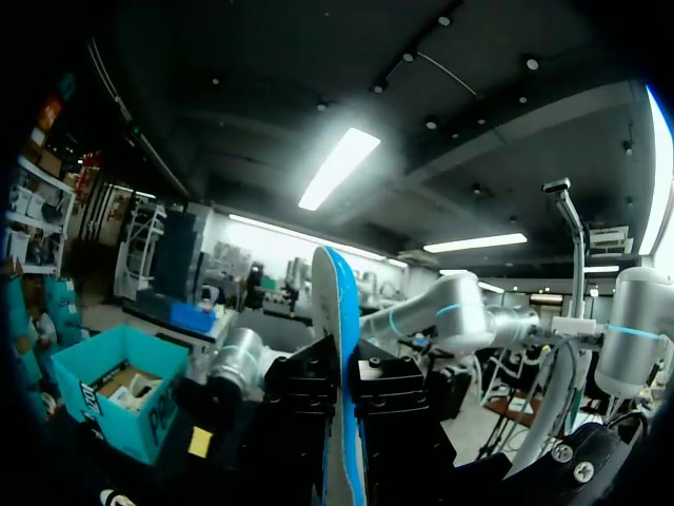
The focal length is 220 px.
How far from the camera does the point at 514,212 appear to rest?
2.744 metres

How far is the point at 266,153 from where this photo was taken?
9.503 feet

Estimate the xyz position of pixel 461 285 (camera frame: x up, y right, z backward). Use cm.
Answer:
(-5.8, 26.2, -44.3)

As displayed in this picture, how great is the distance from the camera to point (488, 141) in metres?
1.492

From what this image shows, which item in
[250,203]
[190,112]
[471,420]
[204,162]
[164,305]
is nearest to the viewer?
[164,305]

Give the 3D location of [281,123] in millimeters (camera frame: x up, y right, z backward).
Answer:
(1647, -753, -2284)

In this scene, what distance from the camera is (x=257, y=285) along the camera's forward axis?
4376 millimetres

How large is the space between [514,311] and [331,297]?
2.137 feet

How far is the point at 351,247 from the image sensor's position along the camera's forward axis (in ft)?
17.128

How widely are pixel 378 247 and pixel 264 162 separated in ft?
10.043

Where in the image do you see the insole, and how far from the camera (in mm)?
(339, 348), 98 mm

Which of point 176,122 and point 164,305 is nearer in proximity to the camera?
point 164,305

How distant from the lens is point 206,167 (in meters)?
3.402

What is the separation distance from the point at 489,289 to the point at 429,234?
2518 mm

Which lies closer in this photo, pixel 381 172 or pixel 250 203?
pixel 381 172

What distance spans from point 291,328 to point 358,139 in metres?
1.866

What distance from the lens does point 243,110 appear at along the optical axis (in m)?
2.055

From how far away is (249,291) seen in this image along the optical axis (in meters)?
4.107
